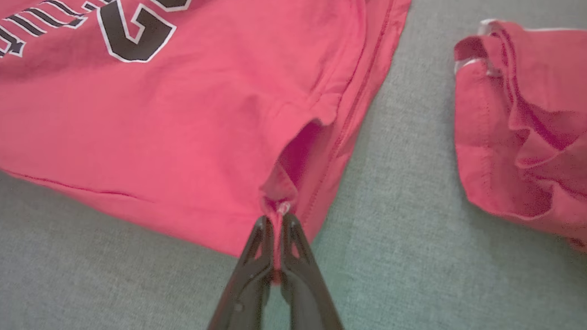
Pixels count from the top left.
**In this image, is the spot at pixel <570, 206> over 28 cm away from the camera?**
no

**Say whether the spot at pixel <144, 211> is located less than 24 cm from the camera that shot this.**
yes

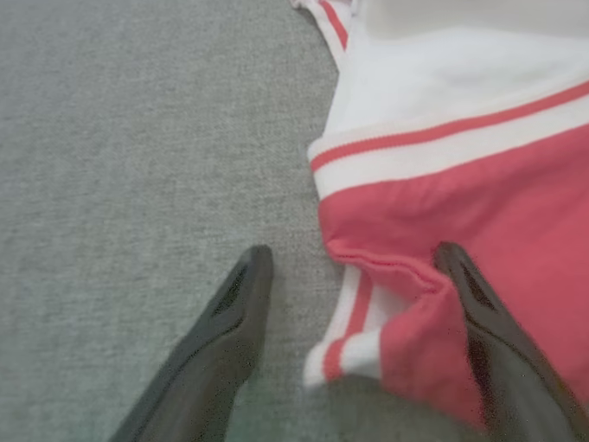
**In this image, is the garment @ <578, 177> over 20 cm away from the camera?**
no

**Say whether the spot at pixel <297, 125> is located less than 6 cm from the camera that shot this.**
no

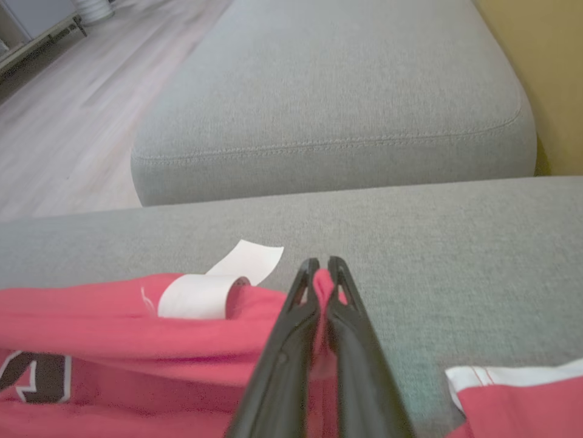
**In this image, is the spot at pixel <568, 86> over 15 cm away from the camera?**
yes

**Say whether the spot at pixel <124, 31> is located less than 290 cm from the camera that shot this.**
yes

